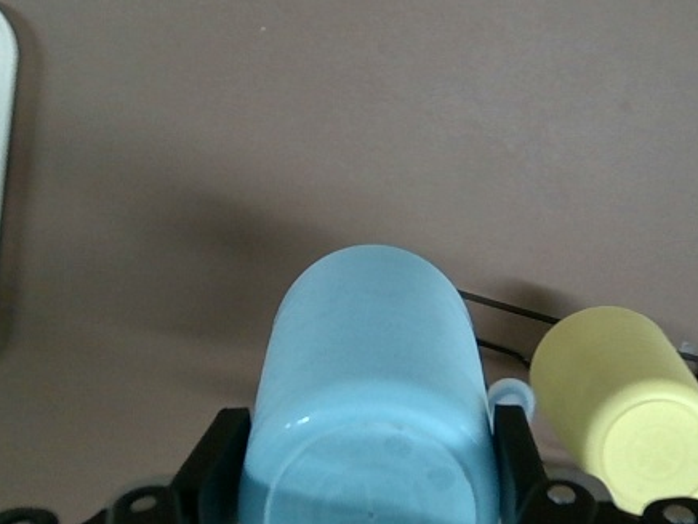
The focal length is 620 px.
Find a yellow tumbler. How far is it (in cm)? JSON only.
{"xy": [618, 393], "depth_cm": 24.2}
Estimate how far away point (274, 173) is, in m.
0.372
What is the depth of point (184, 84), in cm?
36.0
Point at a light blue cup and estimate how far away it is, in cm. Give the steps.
Location: (369, 471)
Opposite edges: (256, 411), (485, 411)
Apparent span = 485 - 256 = 229 px
Physical span ≈ 5.2 cm
Depth = focal length · physical span / apparent span = 620 · 5.2 / 229 = 14.1 cm
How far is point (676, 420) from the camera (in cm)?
23.9
